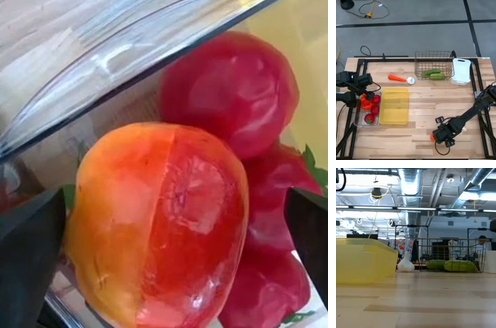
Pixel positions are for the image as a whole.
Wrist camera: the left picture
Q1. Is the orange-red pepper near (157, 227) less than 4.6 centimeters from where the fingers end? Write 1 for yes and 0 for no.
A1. 1

